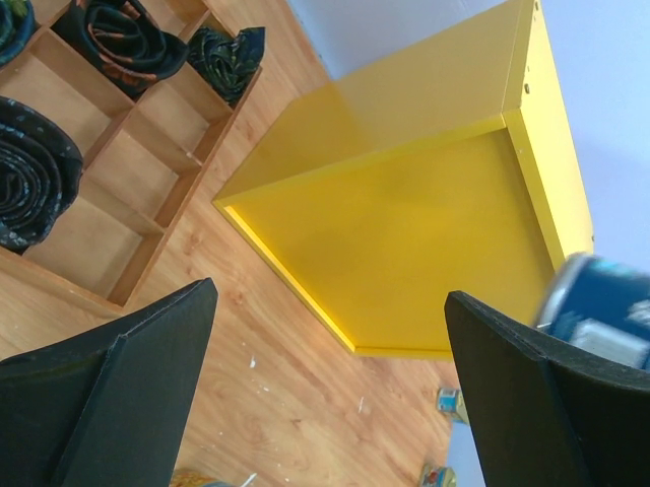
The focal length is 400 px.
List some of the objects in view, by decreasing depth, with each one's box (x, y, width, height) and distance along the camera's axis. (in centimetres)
1. rolled dark necktie: [188, 26, 77, 80]; 42.8 cm
2. wooden compartment tray: [0, 0, 259, 317]; 41.3 cm
3. rolled dark necktie: [54, 0, 134, 97]; 35.7 cm
4. yellow box: [215, 0, 378, 357]; 31.9 cm
5. rolled dark necktie: [0, 96, 83, 158]; 29.6 cm

